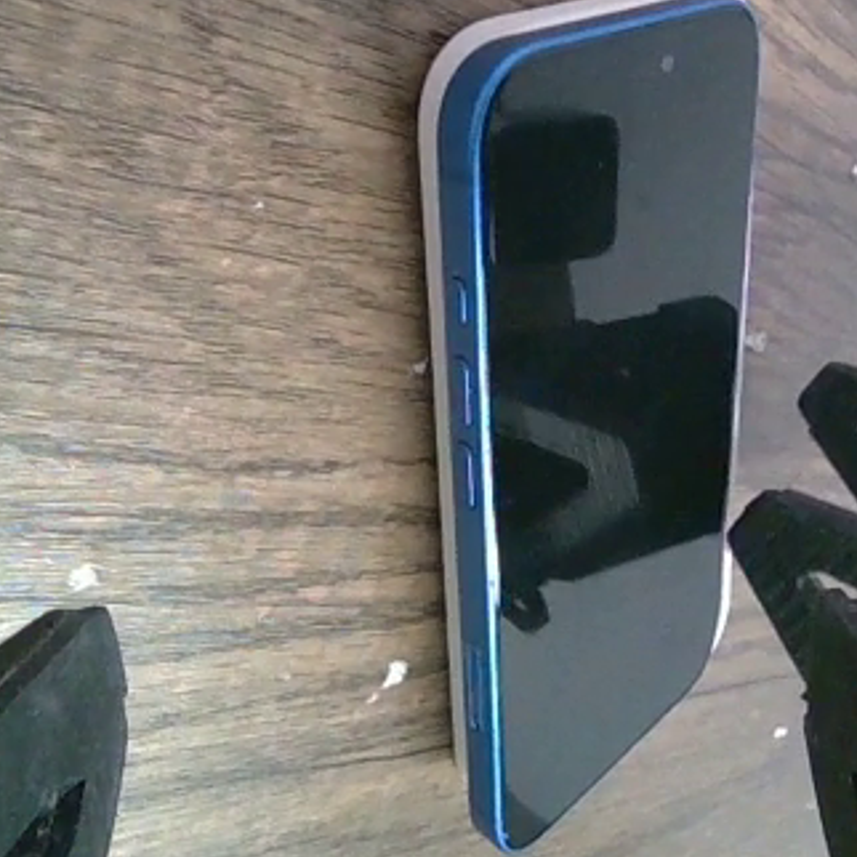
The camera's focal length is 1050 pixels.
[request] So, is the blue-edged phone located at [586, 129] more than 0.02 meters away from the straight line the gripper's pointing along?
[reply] yes
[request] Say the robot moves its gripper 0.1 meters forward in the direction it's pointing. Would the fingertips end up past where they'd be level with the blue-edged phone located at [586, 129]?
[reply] yes
